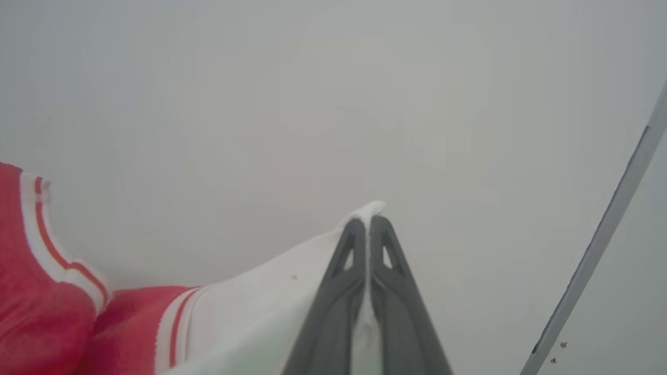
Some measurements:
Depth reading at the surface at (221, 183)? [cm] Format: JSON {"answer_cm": 46.6}
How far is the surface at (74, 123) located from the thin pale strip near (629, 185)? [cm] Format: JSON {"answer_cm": 77.6}
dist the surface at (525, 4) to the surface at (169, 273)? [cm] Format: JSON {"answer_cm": 62.4}
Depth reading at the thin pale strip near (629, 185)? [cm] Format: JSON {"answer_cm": 38.7}
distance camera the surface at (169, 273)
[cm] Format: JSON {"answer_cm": 52.6}
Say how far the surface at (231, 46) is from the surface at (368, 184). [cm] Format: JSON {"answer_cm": 25.7}
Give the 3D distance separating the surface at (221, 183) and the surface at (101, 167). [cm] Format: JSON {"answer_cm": 18.5}
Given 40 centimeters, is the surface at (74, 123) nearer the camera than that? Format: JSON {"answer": false}
